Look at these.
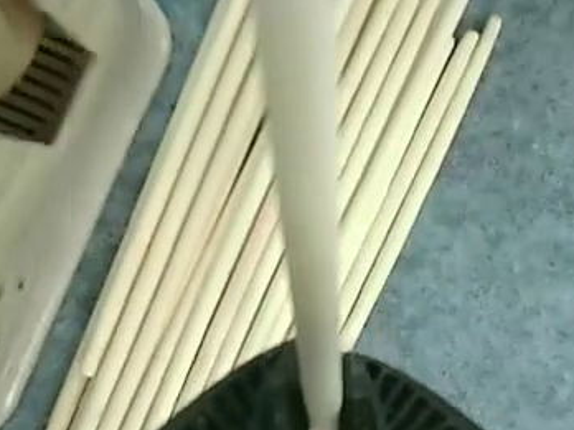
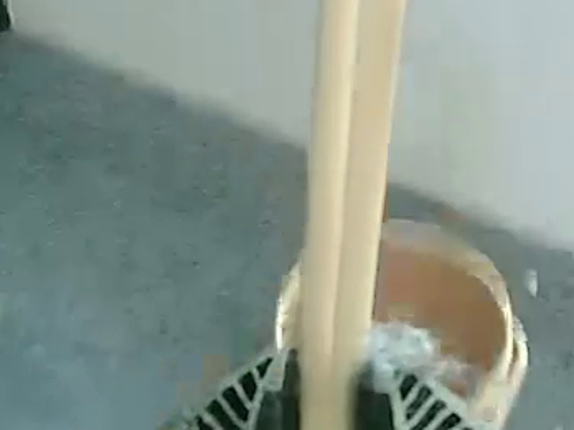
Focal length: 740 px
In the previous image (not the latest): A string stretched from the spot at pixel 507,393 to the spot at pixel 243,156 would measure 11.3 centimetres.
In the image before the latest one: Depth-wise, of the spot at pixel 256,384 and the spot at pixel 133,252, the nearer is the spot at pixel 256,384.
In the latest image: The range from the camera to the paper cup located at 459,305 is 26.1 centimetres.
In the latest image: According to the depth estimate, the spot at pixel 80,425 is 41.9 centimetres from the camera.
